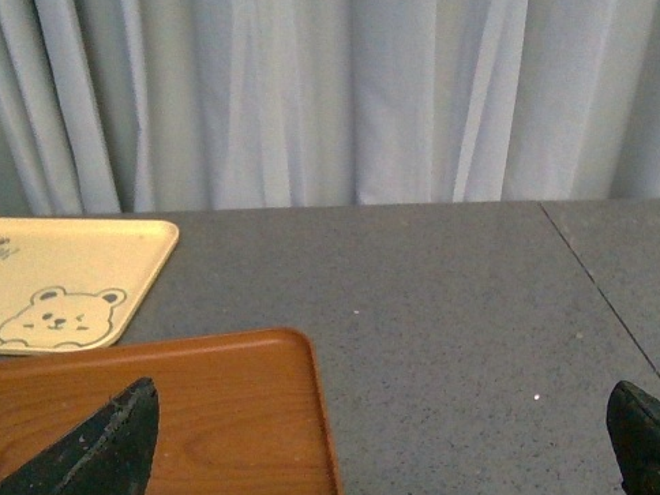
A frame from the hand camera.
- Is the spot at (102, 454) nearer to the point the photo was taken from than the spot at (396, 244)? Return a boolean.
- True
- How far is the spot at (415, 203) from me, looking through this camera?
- 695 mm.
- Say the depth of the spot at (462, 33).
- 575 mm.
